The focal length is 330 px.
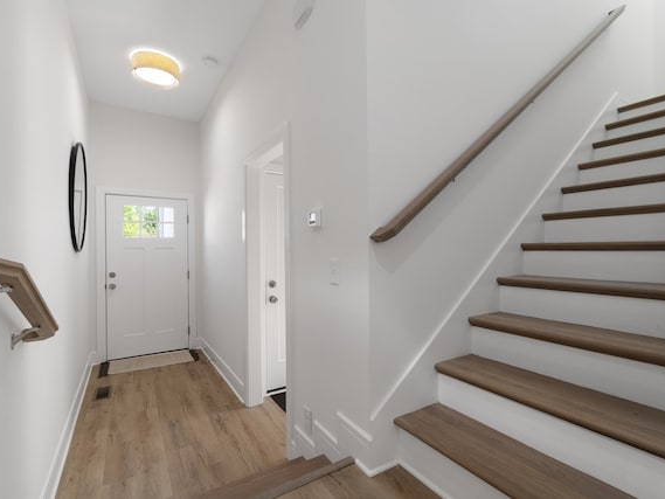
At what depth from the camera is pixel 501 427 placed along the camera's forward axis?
1279 millimetres

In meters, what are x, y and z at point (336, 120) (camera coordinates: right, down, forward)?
(0.02, -0.61, 1.56)

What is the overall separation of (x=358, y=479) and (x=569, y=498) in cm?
73

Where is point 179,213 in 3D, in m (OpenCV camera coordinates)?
(-2.01, -0.48, 4.39)

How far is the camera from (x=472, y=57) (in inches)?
65.4

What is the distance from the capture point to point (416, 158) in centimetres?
149

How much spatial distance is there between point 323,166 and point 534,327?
1.22 m

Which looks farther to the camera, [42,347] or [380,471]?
[42,347]

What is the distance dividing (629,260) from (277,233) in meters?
2.49

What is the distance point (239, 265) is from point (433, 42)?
2256mm

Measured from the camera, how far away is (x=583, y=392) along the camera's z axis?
3.99ft

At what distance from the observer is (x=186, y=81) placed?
11.3 feet

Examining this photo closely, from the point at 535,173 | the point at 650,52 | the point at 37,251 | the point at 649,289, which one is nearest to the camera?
the point at 649,289

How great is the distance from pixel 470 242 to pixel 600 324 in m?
0.64

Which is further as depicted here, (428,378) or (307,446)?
(307,446)

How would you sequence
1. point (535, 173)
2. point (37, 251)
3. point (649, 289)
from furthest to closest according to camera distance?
point (535, 173) > point (37, 251) > point (649, 289)

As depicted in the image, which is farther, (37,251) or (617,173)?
(617,173)

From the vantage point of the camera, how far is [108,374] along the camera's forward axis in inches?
142

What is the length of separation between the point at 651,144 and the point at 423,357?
2.17 m

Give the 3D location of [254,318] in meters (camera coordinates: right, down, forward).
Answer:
(-0.66, 0.58, 2.82)

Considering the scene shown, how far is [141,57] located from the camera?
2776 mm

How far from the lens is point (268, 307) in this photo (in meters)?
3.06

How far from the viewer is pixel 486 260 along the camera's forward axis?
1.76 metres
